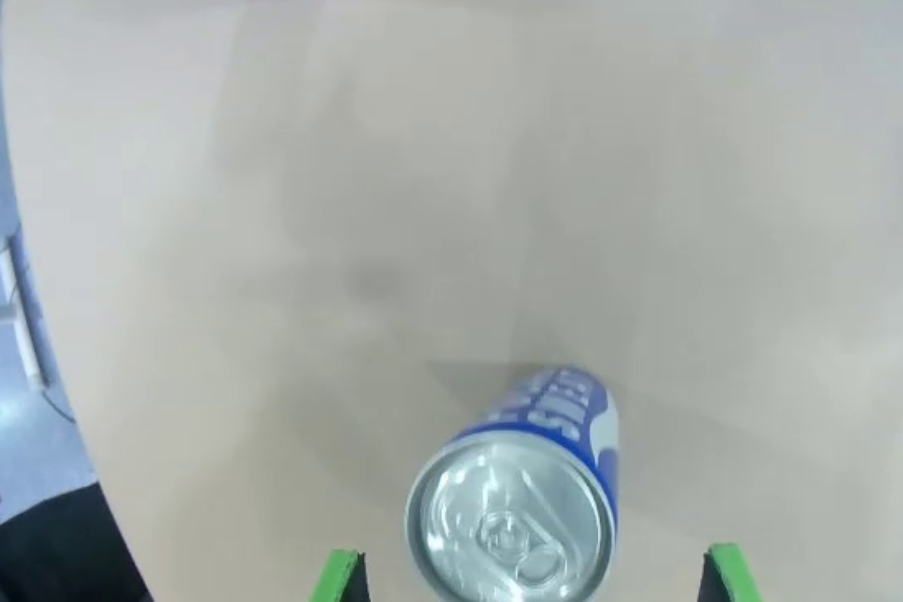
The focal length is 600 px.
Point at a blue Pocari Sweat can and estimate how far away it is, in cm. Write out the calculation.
Location: (511, 508)
Opposite edges: (469, 427), (600, 584)
Size in the image = √((600 - 469)² + (584 - 427)²) = 204 px
Real size ≈ 5.1 cm
Distance from the camera = focal length · real size / size in the image = 600 · 5.1 / 204 = 15.0 cm
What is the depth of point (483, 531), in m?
0.143
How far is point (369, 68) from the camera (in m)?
0.257
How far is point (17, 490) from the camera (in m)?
1.562
